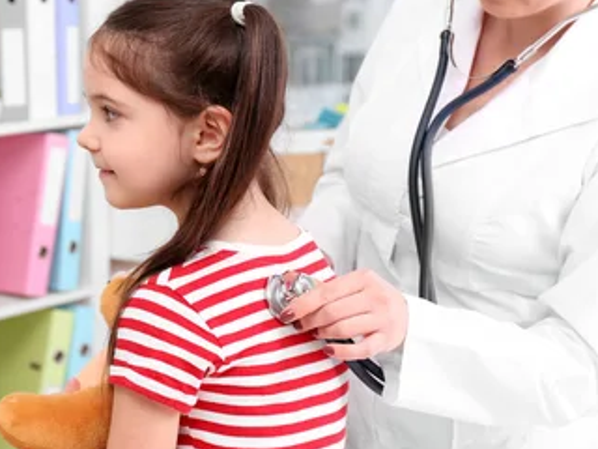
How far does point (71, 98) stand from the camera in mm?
2509

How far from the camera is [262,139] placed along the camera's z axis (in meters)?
1.19

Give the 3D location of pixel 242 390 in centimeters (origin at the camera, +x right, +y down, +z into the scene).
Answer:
(-5, 14, 114)

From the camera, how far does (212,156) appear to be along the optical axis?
3.89 feet

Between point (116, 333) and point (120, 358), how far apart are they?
0.09ft

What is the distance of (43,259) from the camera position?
2472mm

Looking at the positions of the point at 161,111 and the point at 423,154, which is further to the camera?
the point at 423,154

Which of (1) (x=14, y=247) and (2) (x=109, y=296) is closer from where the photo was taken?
(2) (x=109, y=296)

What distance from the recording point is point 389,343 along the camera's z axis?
4.01 ft

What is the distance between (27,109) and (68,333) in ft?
1.41

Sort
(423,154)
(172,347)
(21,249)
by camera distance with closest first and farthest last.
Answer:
(172,347), (423,154), (21,249)

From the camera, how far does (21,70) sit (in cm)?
240

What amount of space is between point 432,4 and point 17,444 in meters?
0.78

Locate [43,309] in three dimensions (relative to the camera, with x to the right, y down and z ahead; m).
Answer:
(-0.48, 0.16, 2.56)

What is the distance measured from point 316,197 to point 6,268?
1001 millimetres

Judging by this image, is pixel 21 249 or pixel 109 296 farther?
pixel 21 249

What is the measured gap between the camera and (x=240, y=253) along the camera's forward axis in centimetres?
116

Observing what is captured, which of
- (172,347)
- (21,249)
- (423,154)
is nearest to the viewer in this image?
(172,347)

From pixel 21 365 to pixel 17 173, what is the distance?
377 mm

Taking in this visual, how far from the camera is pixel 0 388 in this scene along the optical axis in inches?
103

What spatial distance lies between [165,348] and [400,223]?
466 millimetres

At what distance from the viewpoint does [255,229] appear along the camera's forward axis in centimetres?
119

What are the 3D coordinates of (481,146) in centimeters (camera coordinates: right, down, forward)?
(19, -8, 144)
